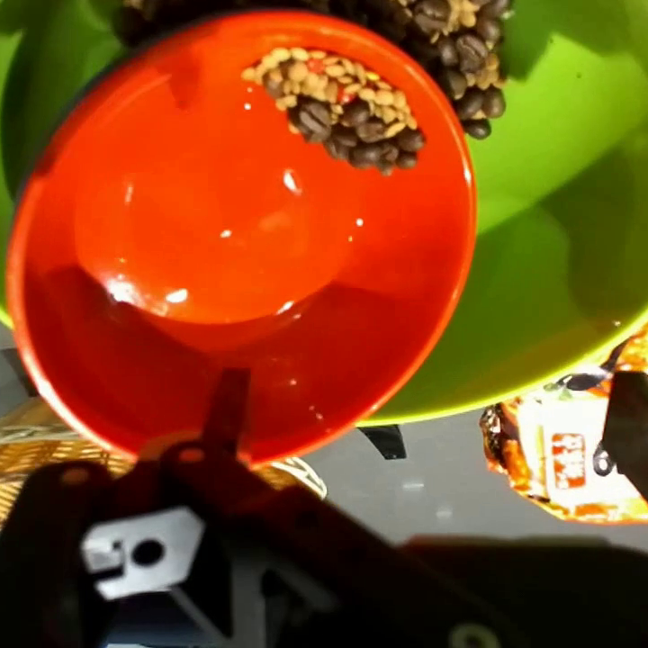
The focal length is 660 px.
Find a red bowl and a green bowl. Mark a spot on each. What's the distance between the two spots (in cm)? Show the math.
Red bowl: at (214, 253), depth ≈ 23.0 cm
Green bowl: at (602, 158), depth ≈ 18.7 cm
Gap across the image ≈ 11.8 cm
Depth gap = 23.0 - 18.7 = 4.3 cm
Total distance = √(gap across the image² + depth gap²) = √(11.8² + 4.3²) = 12.6 cm
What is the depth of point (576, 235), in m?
0.200
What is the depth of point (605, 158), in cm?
18.5
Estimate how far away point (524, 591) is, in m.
0.086
